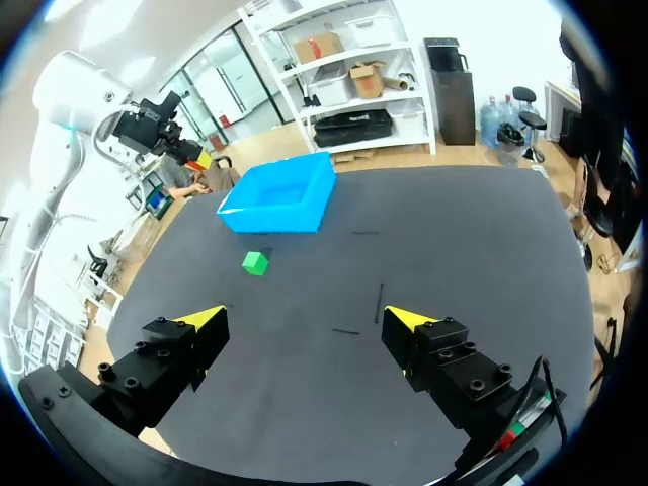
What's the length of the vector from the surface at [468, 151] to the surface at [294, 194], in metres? Around 1.731 metres.
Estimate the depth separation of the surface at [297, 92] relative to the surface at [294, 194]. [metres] 2.331 metres, approximately.
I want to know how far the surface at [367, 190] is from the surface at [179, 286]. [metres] My estimate is 0.484 metres.
